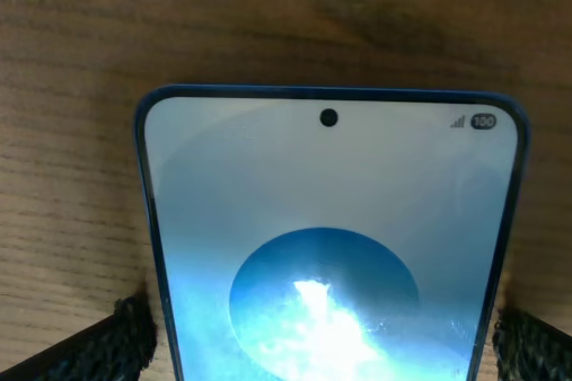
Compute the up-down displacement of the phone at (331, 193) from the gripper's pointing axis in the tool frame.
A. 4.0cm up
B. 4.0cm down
A

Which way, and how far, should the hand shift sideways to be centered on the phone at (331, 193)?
0.2cm to the right

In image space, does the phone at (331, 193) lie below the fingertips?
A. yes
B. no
B

